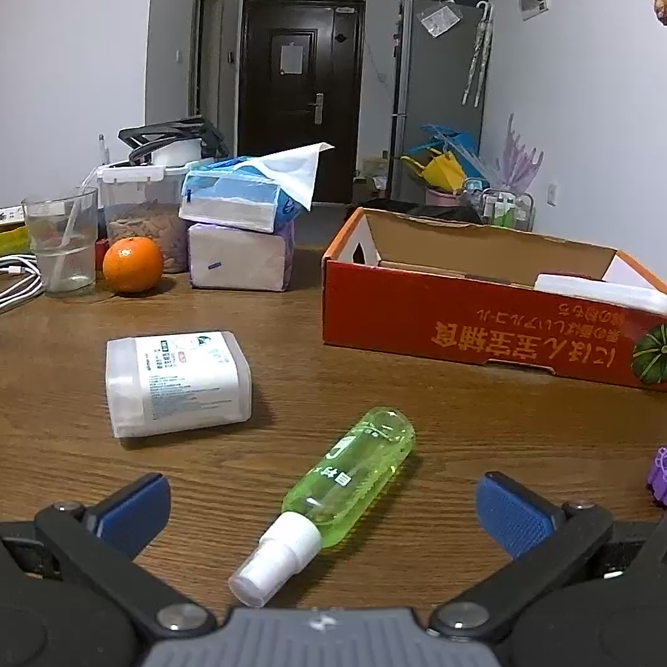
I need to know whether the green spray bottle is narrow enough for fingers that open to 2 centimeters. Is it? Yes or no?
No
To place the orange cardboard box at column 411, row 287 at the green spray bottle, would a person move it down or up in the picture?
Down
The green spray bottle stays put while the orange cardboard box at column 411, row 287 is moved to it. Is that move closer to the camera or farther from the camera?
Closer
